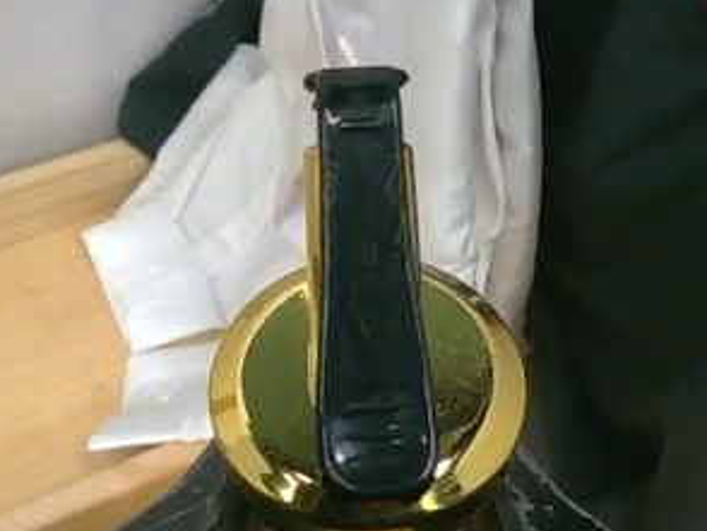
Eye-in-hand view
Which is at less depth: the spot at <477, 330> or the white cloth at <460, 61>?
The spot at <477, 330> is closer.
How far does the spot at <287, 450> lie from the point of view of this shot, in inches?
The depth is 4.0 inches.
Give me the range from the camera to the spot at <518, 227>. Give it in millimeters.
Depth: 348 millimeters.
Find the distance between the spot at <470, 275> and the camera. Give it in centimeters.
Close to 32.3 centimeters.
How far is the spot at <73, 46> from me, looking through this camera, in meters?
It's 0.596 meters away.
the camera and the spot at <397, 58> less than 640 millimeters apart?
yes
